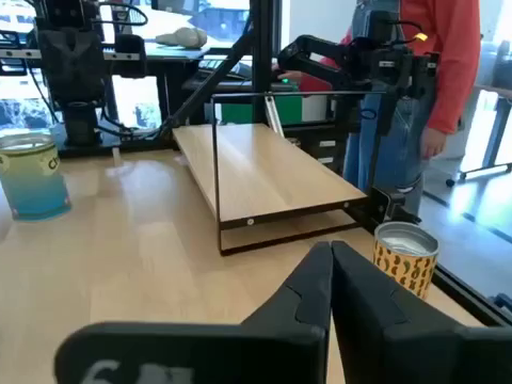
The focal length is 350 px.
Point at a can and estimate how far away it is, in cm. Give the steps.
Position in the image: (26, 159)
Opposite edges: (18, 134), (42, 218)
Size in the image = √((42 - 18)² + (218 - 134)²) = 87 px
Physical size ≈ 11.1 cm
Depth = focal length × physical size / size in the image = 350 × 11.1 / 87 = 44.7 cm
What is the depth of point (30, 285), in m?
0.34
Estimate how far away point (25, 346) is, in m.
0.27
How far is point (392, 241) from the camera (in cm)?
34.9
